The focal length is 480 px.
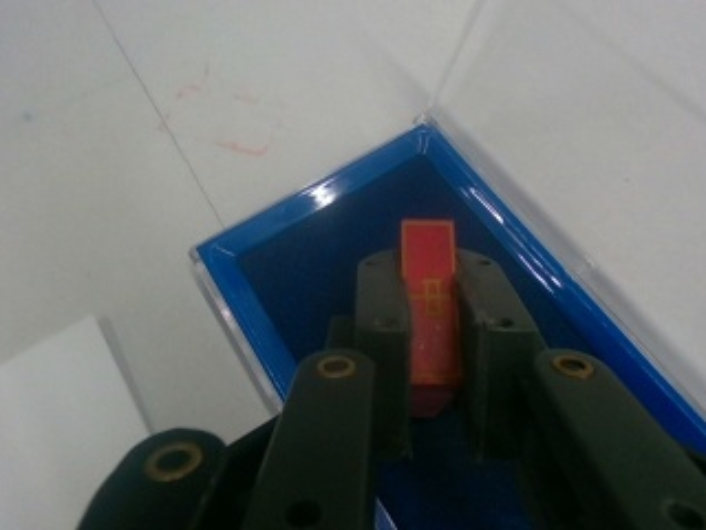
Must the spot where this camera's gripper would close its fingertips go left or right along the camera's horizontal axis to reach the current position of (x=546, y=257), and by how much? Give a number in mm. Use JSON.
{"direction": "right", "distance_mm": 38}

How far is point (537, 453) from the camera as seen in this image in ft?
0.228

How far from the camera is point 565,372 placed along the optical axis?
0.225 ft

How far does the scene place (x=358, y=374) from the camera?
0.071 metres

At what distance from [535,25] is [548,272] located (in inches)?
4.81

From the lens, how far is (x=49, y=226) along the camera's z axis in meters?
0.165

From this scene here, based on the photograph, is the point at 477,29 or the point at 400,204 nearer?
the point at 400,204

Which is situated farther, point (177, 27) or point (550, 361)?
point (177, 27)

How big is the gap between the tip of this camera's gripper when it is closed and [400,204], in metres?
0.040

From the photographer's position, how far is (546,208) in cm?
15.6

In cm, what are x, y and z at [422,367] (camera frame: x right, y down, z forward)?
(1.3, 1.9, 8.8)

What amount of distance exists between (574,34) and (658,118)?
0.050 m

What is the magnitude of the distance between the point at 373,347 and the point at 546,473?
3.1cm

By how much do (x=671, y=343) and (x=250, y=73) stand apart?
0.174 m

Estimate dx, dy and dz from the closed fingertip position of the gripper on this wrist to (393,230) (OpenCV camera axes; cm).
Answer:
(-0.3, -1.8, 2.7)

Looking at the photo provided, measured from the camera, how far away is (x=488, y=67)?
18.4cm

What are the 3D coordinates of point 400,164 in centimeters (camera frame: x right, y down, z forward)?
(1.5, -3.1, 14.8)

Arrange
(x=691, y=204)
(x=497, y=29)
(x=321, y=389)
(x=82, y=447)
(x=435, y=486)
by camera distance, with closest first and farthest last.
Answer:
(x=321, y=389)
(x=435, y=486)
(x=82, y=447)
(x=691, y=204)
(x=497, y=29)

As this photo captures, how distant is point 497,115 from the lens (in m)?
0.174

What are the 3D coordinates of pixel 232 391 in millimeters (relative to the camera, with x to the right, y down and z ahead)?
(-34, 36, 137)

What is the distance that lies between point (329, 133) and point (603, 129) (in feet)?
0.326

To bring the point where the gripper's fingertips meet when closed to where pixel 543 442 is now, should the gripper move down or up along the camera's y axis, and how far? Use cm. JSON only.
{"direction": "down", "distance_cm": 1.7}

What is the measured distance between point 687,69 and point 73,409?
0.792 ft

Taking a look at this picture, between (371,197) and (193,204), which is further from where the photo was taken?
(193,204)

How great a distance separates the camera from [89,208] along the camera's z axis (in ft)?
0.547

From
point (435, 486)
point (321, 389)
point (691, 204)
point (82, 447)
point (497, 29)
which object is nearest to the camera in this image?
point (321, 389)

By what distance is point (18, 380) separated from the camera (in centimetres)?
14.1
